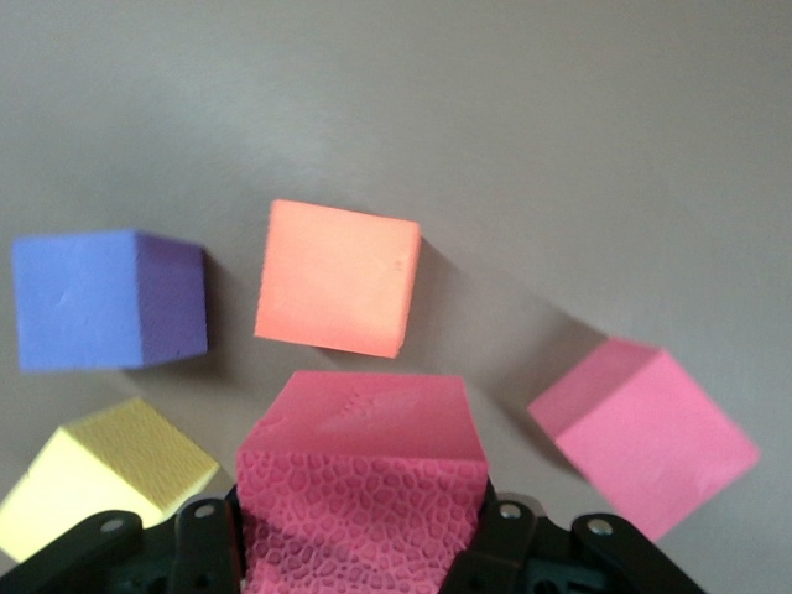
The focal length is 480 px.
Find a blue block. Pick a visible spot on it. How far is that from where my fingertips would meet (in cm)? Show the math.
Where the fingertips would meet: pixel (369, 483), depth ≈ 16.4 cm
Blue block: pixel (108, 300), depth ≈ 21.1 cm
Forward = object depth - fingertip depth = 21.1 - 16.4 = 4.7 cm
Right of the fingertips ≈ -11.9 cm
Down from the fingertips ≈ -6.3 cm
Straight-line distance = √(forward² + right² + down²) = √(4.7² + (-11.9)² + (-6.3)²) = 14.3 cm
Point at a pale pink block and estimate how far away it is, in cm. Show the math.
Pixel: (631, 420)
Opposite edges: (591, 481), (696, 384)
Apparent span = √((696 - 591)² + (481 - 384)²) = 143 px
True span ≈ 5.9 cm
Distance from the camera = focal length × true span / apparent span = 480 × 5.9 / 143 = 19.8 cm
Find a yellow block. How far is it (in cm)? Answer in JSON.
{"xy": [121, 458], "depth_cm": 22.4}
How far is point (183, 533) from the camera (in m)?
0.10
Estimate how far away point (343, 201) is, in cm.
26.3
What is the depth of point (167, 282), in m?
0.23
